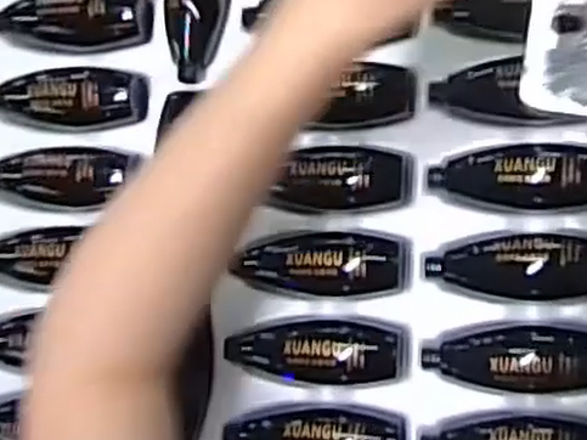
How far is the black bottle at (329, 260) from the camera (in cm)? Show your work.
Edge pixels: (230, 269), (405, 268)
Real span ≈ 10.0 cm
Span in pixels = √((405 - 230)² + (269 - 268)²) = 175 px
Focal length ≈ 840 px
Depth = focal length × real span / span in pixels = 840 × 10.0 / 175 = 48.0 cm
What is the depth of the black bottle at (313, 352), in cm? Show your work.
Edge pixels: (224, 352), (403, 352)
Real span ≈ 10.1 cm
Span in pixels = 403 - 224 = 179 px
Depth = focal length × real span / span in pixels = 840 × 10.1 / 179 = 47.4 cm
